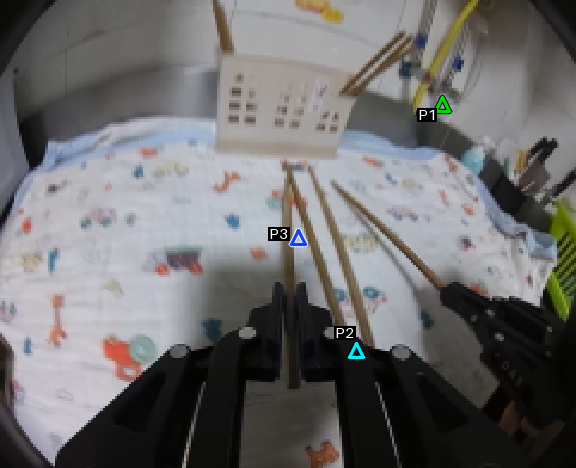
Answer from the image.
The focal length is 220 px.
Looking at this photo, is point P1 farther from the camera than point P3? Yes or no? yes
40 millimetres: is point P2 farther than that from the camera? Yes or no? yes
